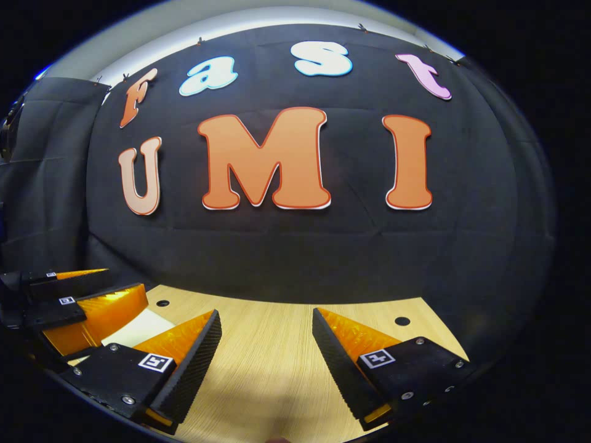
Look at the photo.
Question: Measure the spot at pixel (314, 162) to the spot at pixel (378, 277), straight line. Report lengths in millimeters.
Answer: 427 millimetres

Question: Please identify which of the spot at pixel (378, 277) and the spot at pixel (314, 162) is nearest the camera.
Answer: The spot at pixel (314, 162)

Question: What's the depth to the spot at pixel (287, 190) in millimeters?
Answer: 508 millimetres

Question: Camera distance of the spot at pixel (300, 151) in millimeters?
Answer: 477 millimetres

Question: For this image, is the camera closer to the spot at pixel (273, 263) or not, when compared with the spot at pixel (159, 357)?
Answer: No

